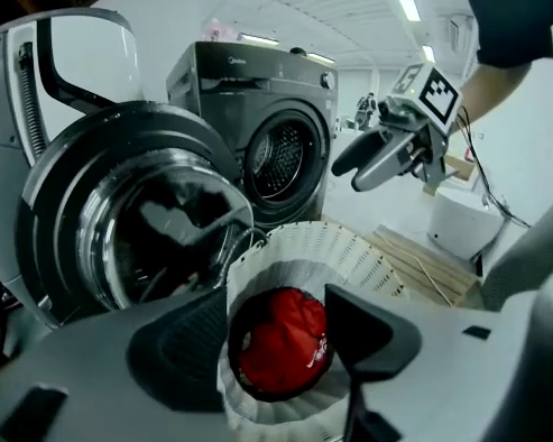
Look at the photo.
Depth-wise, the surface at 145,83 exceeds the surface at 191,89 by 65.4 cm.
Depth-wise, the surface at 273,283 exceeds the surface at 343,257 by 9.0 cm.
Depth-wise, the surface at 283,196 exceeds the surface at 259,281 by 24.4 cm.
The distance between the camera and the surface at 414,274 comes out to 86.9 cm.
